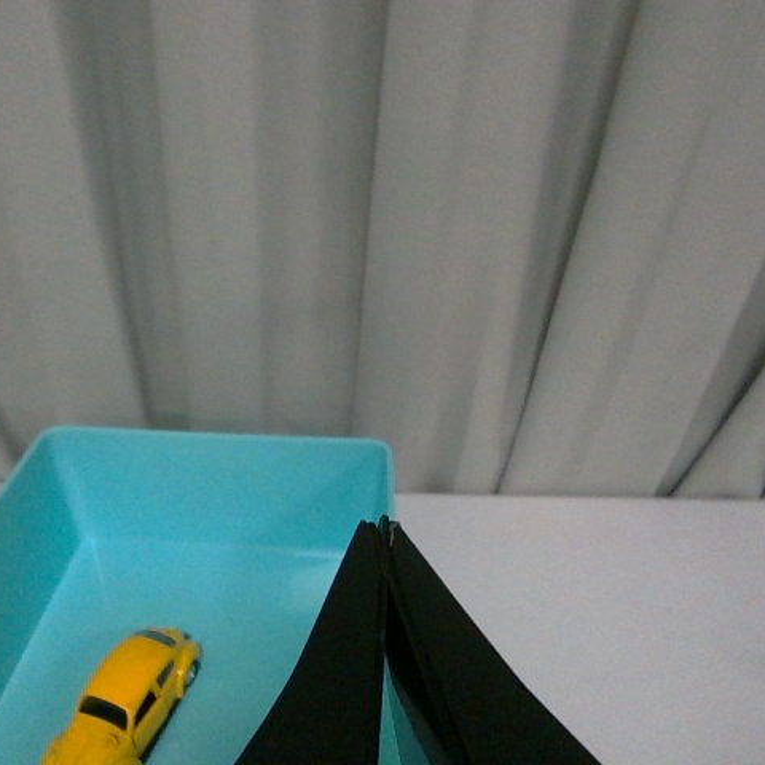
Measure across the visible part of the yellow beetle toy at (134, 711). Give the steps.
Physical size ≈ 4.8 cm
Opposite edges: (90, 684), (162, 728)
Size in pixels = sqrt((162 - 90)^2 + (728 - 684)^2) = 84 px
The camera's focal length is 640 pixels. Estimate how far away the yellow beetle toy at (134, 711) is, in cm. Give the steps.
Distance from the camera = focal length * physical size / size in pixels = 640 * 4.8 / 84 = 36.6 cm
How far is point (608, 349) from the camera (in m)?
0.432
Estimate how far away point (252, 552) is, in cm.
47.7
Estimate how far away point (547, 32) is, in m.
0.325
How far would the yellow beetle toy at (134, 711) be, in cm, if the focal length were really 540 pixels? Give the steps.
Distance from the camera = focal length * physical size / size in pixels = 540 * 4.8 / 84 = 30.9 cm
